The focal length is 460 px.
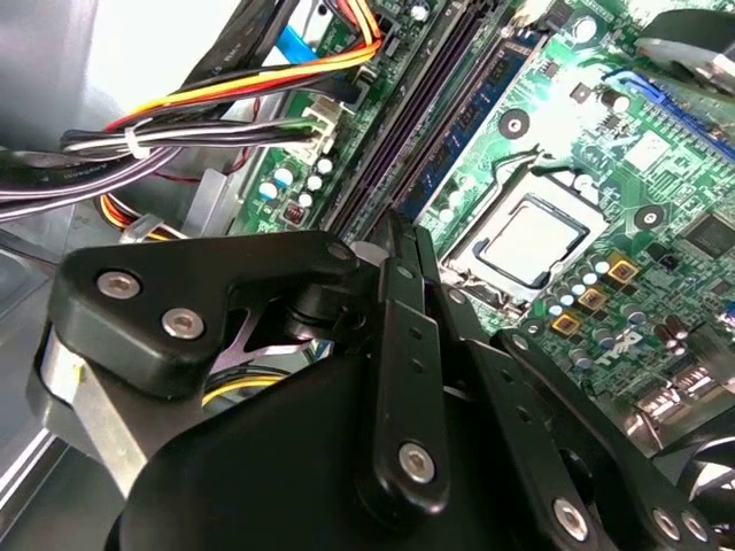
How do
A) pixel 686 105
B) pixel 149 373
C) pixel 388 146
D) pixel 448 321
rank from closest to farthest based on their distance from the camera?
pixel 149 373 < pixel 448 321 < pixel 686 105 < pixel 388 146

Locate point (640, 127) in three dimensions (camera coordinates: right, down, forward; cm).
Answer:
(10.8, -5.7, 17.7)

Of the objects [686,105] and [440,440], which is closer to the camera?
[440,440]

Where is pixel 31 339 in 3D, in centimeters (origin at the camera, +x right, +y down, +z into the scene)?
(-11.0, 2.2, 14.8)

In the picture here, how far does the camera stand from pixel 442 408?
0.08m

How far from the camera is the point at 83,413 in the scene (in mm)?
74

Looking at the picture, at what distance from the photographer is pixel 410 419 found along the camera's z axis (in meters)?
0.07

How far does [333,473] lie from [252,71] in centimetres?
11.2

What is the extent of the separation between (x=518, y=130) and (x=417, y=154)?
4.1 centimetres

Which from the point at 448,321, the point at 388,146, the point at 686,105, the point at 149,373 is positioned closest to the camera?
the point at 149,373

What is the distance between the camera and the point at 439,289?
5.20 inches

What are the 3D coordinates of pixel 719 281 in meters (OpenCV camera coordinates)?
(0.166, 0.005, 0.211)

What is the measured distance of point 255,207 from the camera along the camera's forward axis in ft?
0.69

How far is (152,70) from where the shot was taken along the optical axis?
0.648 feet

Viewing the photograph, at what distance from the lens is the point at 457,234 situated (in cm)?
20.6

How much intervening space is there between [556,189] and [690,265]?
0.262ft

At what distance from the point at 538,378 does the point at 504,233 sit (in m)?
0.10

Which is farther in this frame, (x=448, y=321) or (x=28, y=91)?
(x=28, y=91)

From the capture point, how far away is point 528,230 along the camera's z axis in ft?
0.65

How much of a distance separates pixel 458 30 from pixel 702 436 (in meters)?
0.20

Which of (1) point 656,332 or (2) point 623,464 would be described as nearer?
(2) point 623,464

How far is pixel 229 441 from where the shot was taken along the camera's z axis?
6.2 centimetres

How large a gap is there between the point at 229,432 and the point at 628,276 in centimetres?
19.9
